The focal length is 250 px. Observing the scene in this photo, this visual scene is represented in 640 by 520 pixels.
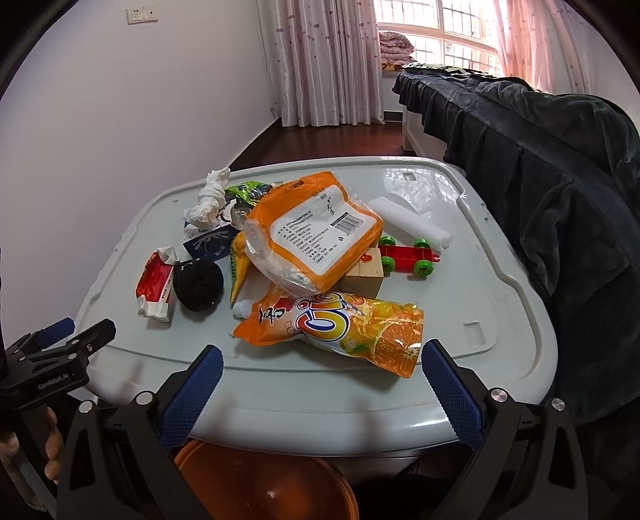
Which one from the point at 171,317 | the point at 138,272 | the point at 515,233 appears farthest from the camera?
the point at 138,272

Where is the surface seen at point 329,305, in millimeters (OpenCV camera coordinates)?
(5, 22, 187)

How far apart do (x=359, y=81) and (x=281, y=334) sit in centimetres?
193.3

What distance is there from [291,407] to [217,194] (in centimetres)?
24.3

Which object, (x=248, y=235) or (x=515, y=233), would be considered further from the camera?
(x=515, y=233)

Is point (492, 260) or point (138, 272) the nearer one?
point (492, 260)

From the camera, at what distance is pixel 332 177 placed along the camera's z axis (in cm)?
23.4

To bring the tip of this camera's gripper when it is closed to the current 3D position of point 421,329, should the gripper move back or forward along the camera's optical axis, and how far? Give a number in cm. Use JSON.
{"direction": "forward", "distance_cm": 3.3}

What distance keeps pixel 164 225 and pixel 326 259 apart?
352mm

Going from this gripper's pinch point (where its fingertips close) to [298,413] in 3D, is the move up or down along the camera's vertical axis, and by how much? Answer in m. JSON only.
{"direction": "down", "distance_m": 0.068}

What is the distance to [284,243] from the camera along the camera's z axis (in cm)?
19.0

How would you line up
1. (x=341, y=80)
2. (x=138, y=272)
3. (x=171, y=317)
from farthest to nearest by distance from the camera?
(x=341, y=80) > (x=138, y=272) > (x=171, y=317)

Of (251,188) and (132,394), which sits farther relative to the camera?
(251,188)

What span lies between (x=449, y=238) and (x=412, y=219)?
0.165 ft

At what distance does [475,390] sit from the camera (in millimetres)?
66

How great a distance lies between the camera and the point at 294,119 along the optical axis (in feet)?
5.491

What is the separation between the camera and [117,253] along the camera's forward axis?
1.099ft

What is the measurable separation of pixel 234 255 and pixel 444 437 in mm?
269

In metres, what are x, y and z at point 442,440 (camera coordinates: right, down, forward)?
(0.094, 0.128, 0.144)

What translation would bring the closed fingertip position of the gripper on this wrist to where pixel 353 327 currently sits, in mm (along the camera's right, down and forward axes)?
(20, -2, 38)

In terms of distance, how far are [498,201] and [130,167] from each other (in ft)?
3.124

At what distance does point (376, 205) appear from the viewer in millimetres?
300

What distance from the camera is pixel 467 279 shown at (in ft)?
0.764

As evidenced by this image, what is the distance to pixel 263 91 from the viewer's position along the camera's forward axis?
1377mm

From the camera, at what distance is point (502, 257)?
0.777 ft

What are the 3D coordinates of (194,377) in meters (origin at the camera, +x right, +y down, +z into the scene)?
(-0.049, 0.038, 0.079)

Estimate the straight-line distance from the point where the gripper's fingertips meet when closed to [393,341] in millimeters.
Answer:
55
